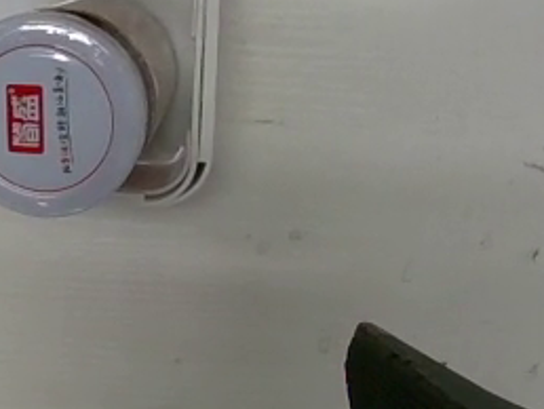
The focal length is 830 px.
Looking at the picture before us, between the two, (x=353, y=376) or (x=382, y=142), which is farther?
(x=382, y=142)

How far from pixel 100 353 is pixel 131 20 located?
0.545ft

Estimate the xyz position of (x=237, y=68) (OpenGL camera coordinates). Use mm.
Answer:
(-15, 55, -342)

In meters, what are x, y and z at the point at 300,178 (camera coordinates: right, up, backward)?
(0.011, 0.011, -0.357)

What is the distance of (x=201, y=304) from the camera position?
0.375 m

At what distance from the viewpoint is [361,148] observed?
354 mm

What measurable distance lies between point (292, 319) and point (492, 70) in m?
0.133

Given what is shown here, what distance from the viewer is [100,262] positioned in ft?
1.204

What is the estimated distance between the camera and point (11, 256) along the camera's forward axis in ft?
1.199

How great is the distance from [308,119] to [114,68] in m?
0.128

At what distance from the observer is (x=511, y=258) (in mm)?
371

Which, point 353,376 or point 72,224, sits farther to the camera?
point 72,224

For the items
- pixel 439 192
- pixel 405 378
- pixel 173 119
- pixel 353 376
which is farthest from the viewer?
pixel 439 192

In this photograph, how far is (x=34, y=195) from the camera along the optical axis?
247 mm

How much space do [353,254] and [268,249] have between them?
3.6 centimetres

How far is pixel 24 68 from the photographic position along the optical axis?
235mm

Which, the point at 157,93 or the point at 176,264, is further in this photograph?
the point at 176,264

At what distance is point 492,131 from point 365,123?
0.165 ft

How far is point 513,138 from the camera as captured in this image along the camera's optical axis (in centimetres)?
35.4

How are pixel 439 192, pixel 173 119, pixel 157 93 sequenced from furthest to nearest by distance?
1. pixel 439 192
2. pixel 173 119
3. pixel 157 93

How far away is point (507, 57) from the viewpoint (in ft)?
1.130

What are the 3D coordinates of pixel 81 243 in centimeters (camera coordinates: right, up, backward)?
(-8.6, -1.7, -36.4)

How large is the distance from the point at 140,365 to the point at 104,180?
16.3cm
